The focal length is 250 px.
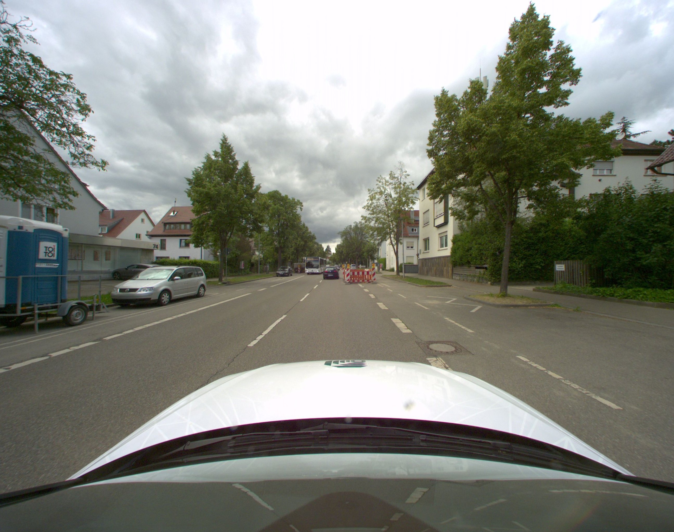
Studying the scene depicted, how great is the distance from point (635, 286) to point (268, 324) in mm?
12435

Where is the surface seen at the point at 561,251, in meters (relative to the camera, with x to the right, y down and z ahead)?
(13.88, -0.85, 15.94)

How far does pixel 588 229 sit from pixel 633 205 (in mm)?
1415

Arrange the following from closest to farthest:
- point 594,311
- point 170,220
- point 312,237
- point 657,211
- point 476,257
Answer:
point 594,311 < point 657,211 < point 476,257 < point 170,220 < point 312,237

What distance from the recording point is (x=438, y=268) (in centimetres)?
2486

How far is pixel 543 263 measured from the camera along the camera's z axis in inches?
631

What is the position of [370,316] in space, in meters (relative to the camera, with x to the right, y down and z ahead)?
(0.87, 1.53, 7.60)

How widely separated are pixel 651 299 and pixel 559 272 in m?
4.66

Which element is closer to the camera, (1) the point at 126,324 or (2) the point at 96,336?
(2) the point at 96,336

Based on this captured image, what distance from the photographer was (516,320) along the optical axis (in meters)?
6.72

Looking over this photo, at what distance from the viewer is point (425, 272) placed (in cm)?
2888

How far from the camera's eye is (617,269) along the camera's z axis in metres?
9.04

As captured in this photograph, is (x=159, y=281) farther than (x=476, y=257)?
No

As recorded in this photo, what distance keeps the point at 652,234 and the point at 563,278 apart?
3.73 metres

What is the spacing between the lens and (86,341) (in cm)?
543

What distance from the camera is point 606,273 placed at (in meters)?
9.27

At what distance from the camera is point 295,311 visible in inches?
334

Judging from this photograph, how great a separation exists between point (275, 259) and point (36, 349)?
48.9 metres

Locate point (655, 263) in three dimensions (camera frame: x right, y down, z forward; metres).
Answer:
(10.25, -0.02, 8.23)

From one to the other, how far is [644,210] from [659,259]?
7.90 ft

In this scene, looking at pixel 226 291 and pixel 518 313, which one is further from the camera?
pixel 226 291

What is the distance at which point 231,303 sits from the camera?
34.9 feet

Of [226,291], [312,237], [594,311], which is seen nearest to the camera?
[594,311]
